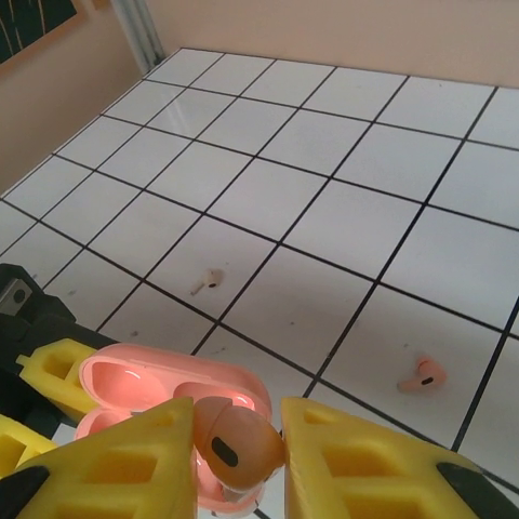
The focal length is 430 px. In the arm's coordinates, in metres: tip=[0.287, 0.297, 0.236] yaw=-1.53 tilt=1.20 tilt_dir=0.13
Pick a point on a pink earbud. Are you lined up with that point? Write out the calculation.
Pink earbud: at (235, 442)
Spot straight below the gripper: (238, 421)
Offset right in the image ≈ 0.000 m
Offset up in the image ≈ -0.005 m
Image right, in the arm's axes = (cos(yaw), sin(yaw)) = (cos(-1.53), sin(-1.53)) = (0.041, -0.999)
Image up, in the arm's axes = (-sin(yaw), cos(yaw)) = (0.999, 0.041)
Move = offset right × image right + offset up × image up = 0.000 × (0.041, -0.999) + (-0.005) × (0.999, 0.041) = (-0.005, 0.000) m
Target = tip + move = (0.287, 0.297) + (-0.005, 0.000) = (0.282, 0.297) m
Distance to move = √((-0.005)² + 0.000²) = 0.005 m
Lined up (within 0.02 m)? 0.005 < 0.02, so yes
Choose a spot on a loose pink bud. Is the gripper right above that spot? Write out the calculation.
Loose pink bud: at (421, 375)
Spot straight below the gripper: (238, 421)
Offset right in the image ≈ 0.085 m
Offset up in the image ≈ 0.108 m
Image right, in the arm's axes = (cos(yaw), sin(yaw)) = (cos(-1.53), sin(-1.53)) = (0.041, -0.999)
Image up, in the arm's axes = (-sin(yaw), cos(yaw)) = (0.999, 0.041)
Move = offset right × image right + offset up × image up = 0.085 × (0.041, -0.999) + 0.108 × (0.999, 0.041) = (0.111, -0.080) m
Target = tip + move = (0.287, 0.297) + (0.111, -0.080) = (0.398, 0.217) m
Distance to move = √(0.111² + (-0.080)²) = 0.137 m
Lined up (within 0.02 m)? 0.137 ≥ 0.02, so no
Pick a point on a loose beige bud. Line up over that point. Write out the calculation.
Loose beige bud: at (205, 282)
Spot straight below the gripper: (238, 421)
Offset right in the image ≈ -0.078 m
Offset up in the image ≈ 0.222 m
Image right, in the arm's axes = (cos(yaw), sin(yaw)) = (cos(-1.53), sin(-1.53)) = (0.041, -0.999)
Image up, in the arm's axes = (-sin(yaw), cos(yaw)) = (0.999, 0.041)
Move = offset right × image right + offset up × image up = -0.078 × (0.041, -0.999) + 0.222 × (0.999, 0.041) = (0.219, 0.087) m
Target = tip + move = (0.287, 0.297) + (0.219, 0.087) = (0.506, 0.384) m
Distance to move = √(0.219² + 0.087²) = 0.236 m
Lined up before moving (within 0.02 m)? 0.236 ≥ 0.02, so no
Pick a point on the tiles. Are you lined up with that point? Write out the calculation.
Tiles: at (369, 216)
Spot straight below the gripper: (238, 421)
Offset right in the image ≈ 0.083 m
Offset up in the image ≈ 0.269 m
Image right, in the arm's axes = (cos(yaw), sin(yaw)) = (cos(-1.53), sin(-1.53)) = (0.041, -0.999)
Image up, in the arm's axes = (-sin(yaw), cos(yaw)) = (0.999, 0.041)
Move = offset right × image right + offset up × image up = 0.083 × (0.041, -0.999) + 0.269 × (0.999, 0.041) = (0.272, -0.072) m
Target = tip + move = (0.287, 0.297) + (0.272, -0.072) = (0.559, 0.225) m
Distance to move = √(0.272² + (-0.072)²) = 0.281 m
Lined up (within 0.02 m)? 0.281 ≥ 0.02, so no
